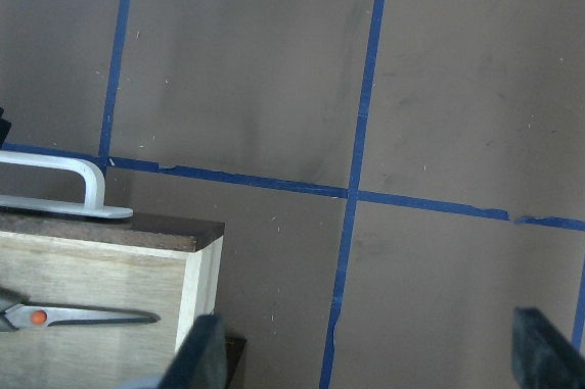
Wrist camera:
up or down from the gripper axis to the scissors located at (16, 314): down
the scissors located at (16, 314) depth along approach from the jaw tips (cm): 15.5
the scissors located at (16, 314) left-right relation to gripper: left
